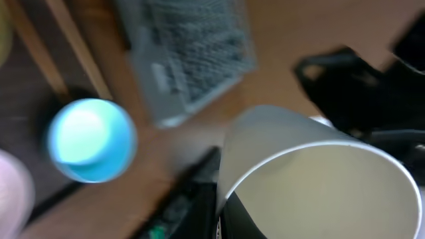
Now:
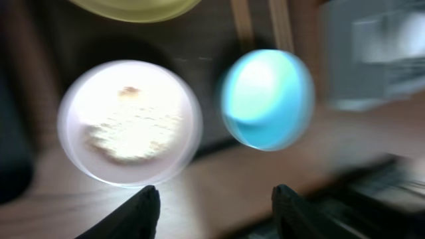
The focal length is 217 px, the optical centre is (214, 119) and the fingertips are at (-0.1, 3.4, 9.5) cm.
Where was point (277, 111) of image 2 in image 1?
[109, 146]
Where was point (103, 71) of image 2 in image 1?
out of view
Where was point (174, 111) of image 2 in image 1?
out of view
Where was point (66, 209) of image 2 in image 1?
out of view
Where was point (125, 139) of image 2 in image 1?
out of view
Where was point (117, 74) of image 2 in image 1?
out of view
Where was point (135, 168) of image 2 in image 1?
out of view
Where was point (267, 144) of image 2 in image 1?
[106, 175]
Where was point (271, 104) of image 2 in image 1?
[102, 141]
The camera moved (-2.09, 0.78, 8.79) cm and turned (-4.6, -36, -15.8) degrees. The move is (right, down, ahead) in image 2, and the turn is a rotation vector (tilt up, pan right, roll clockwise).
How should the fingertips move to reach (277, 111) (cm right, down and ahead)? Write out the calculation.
Match in image 1: (109, 146)
Lens distortion: small
Corrected for the turn = (109, 146) rotated by (4.6, 36, 15.8) degrees = (251, 118)
Parallax in x = 251 − 277 = -26 px
Pixels from centre = 251 − 214 = 37 px
Depth = (focal length × move right − pixels from centre × move ahead) ÷ parallax = (217 × (-2.09) − 37 × 8.79) ÷ (-26) = (-453.53 − 325.23) ÷ (-26) = -778.76 ÷ (-26) = 30.0 cm
Right of the camera = (x − centre x) × depth ÷ focal length = (277 − 214) × 30.0 ÷ 217 = 8.7 cm
Down from the camera = (y − centre y) × depth ÷ focal length = (111 − 119) × 30.0 ÷ 217 = -1.1 cm
From the fingertips = (right, down, depth) − fingertips = (8.7, -1.1, 30.0) − (-0.1, 3.4, 9.5) = (8.8, -4.5, 20.5) cm
Between the fingers? no
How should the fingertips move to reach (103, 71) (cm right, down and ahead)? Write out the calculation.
Match in image 1: out of view, so can't triangulate
Estimated depth ≈ 19.3 cm
Right of the camera = (x − centre x) × depth ÷ focal length = (103 − 214) × 19.3 ÷ 217 = -9.9 cm
Down from the camera = (y − centre y) × depth ÷ focal length = (71 − 119) × 19.3 ÷ 217 = -4.3 cm
From the fingertips = (right, down, depth) − fingertips = (-9.9, -4.3, 19.3) − (-0.1, 3.4, 9.5) = (-9.8, -7.7, 9.8) cm
Between the fingers? no
